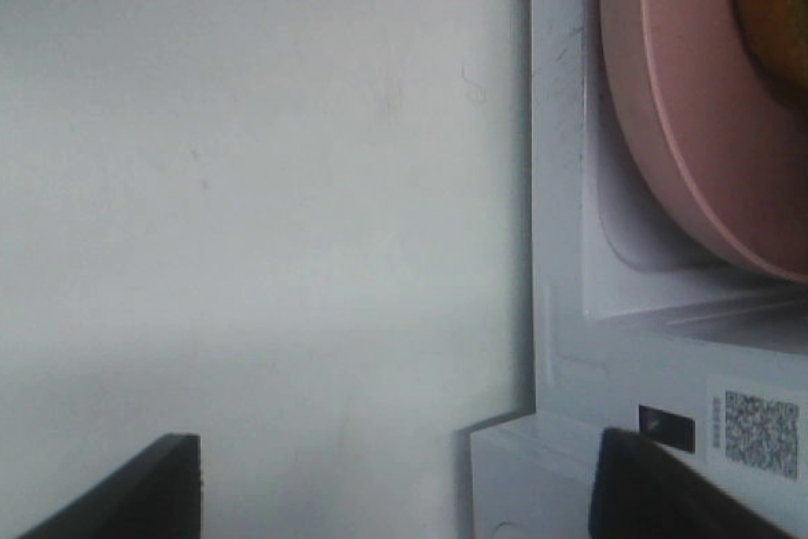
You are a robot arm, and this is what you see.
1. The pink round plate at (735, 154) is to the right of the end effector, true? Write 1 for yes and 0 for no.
1
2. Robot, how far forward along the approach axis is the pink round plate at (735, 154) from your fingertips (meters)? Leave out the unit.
0.175
